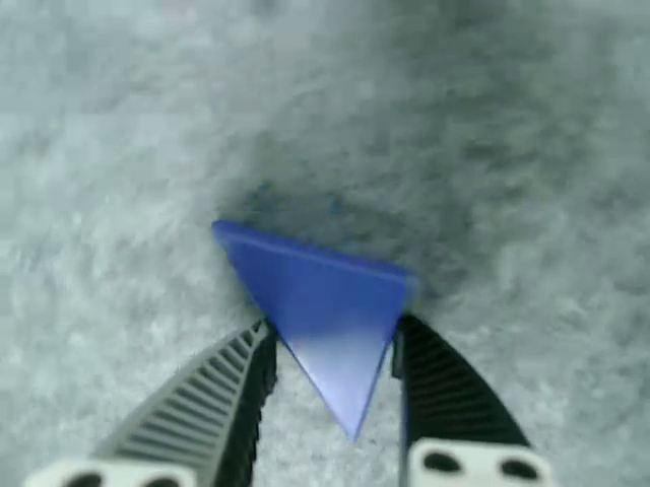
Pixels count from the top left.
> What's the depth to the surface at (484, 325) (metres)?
0.137 metres
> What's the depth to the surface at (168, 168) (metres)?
0.115 metres
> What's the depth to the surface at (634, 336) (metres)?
0.140 metres
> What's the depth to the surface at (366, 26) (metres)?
0.101 metres
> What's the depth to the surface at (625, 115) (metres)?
0.108 metres
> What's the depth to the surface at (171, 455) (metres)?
0.077 metres
